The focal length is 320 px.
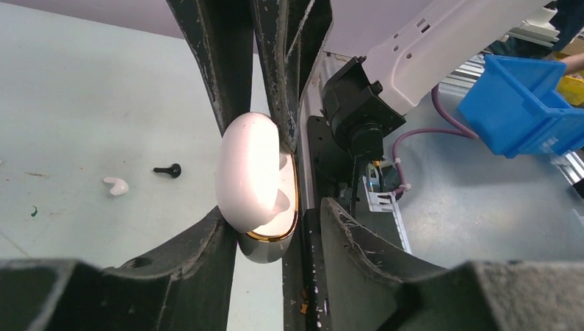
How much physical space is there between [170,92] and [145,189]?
174mm

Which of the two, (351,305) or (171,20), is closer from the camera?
(351,305)

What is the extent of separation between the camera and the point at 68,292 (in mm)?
38

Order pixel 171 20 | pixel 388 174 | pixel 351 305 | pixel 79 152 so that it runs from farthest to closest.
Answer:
pixel 171 20, pixel 388 174, pixel 79 152, pixel 351 305

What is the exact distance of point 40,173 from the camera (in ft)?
1.083

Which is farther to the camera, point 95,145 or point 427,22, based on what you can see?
point 95,145

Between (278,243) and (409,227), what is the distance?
342mm

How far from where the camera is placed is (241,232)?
0.111 metres

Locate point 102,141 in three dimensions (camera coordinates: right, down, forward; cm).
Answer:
(-22.9, -2.9, 37.5)

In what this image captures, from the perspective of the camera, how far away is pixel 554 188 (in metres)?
0.553

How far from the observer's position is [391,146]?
0.513 m

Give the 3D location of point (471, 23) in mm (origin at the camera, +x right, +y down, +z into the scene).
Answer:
(151, -120, 267)

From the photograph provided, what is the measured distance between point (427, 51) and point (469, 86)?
20.13 inches

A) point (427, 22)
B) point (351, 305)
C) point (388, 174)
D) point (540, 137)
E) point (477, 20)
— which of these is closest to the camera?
point (351, 305)

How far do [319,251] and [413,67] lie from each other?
214 millimetres

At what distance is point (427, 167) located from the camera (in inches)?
19.76

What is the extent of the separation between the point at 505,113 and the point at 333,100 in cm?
37.0

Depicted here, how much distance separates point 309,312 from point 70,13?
2.066ft

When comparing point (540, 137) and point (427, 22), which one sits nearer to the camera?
point (427, 22)

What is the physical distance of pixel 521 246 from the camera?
0.443m

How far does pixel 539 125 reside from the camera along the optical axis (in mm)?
502

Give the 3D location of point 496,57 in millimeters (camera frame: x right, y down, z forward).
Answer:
(361, -190, 558)

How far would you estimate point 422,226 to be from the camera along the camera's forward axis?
1.381 ft
